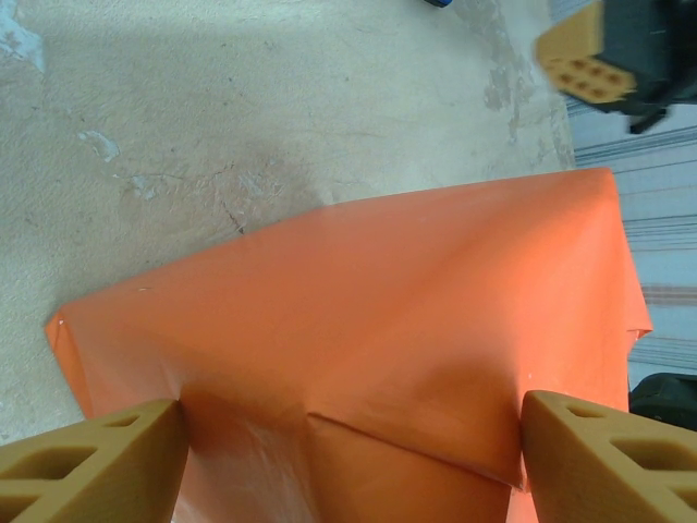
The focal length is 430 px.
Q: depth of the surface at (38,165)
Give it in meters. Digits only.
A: 0.16
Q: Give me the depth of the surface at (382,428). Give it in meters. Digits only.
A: 0.07
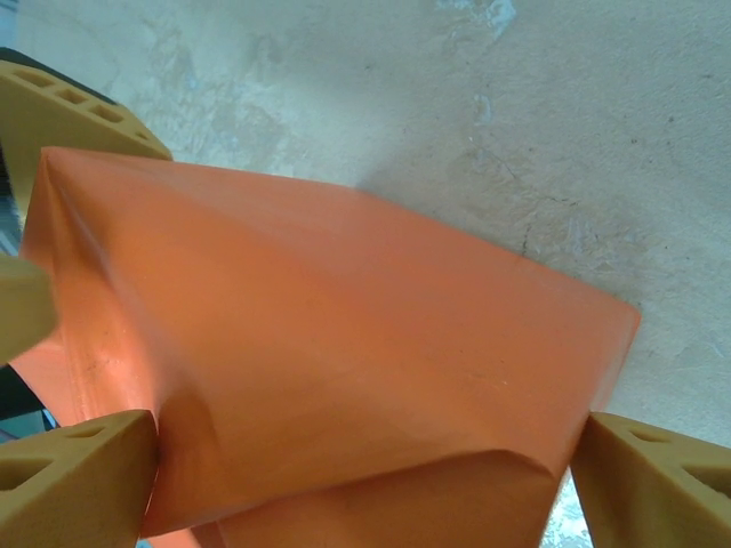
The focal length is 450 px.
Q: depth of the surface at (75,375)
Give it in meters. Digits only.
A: 0.12
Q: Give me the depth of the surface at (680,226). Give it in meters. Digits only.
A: 0.16
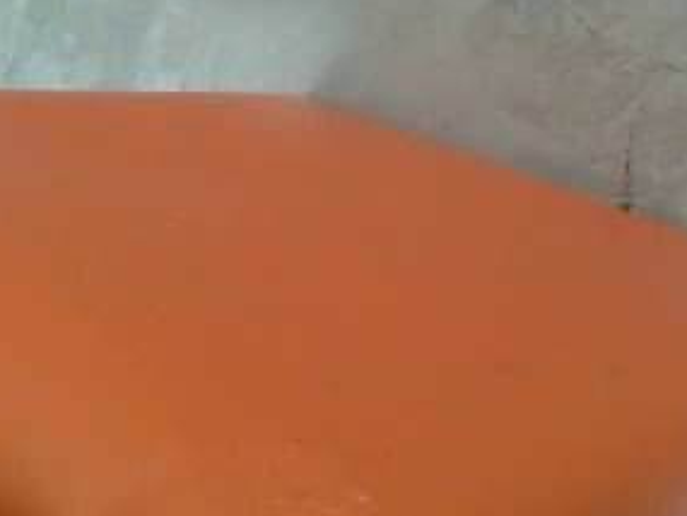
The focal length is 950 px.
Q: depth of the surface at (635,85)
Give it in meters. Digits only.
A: 0.20
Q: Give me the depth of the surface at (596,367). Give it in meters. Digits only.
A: 0.12
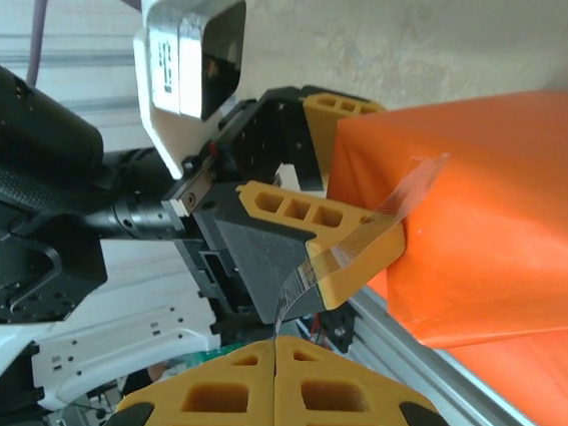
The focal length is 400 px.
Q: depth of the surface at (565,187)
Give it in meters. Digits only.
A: 0.11
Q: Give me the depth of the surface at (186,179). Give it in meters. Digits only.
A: 0.18
